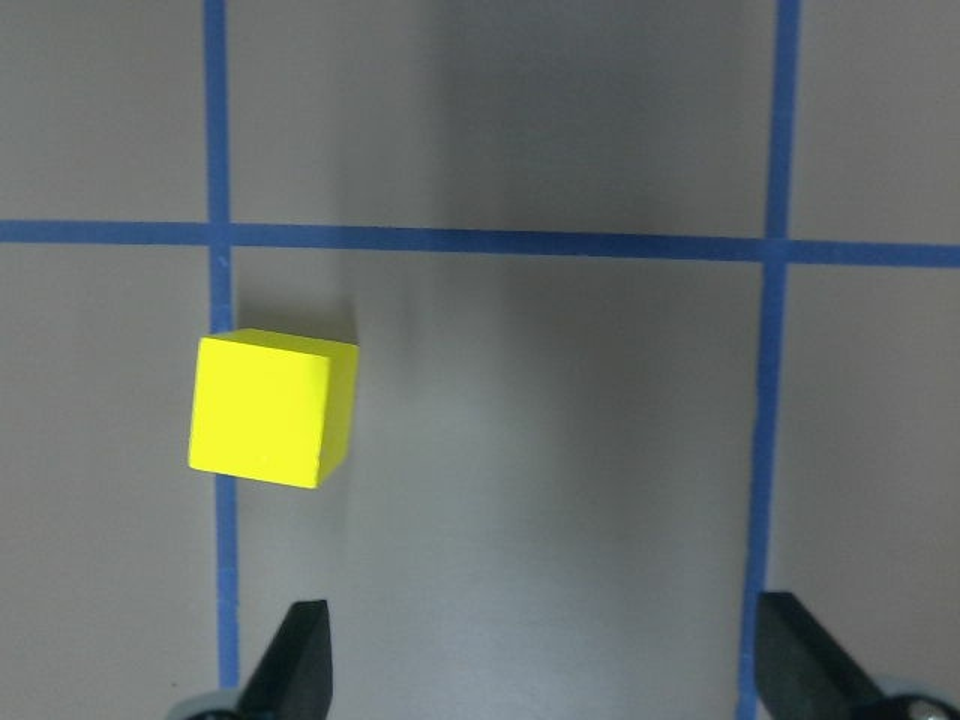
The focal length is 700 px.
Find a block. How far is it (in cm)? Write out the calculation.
Position in the image: (275, 390)
Opposite edges: (194, 399), (349, 415)
Apparent span = √((349 − 194)² + (415 − 399)²) = 156 px
Real span ≈ 6.2 cm
Depth = focal length × real span / apparent span = 700 × 6.2 / 156 = 27.8 cm
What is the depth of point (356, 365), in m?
0.306
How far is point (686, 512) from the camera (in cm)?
30.8
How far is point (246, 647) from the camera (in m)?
0.323
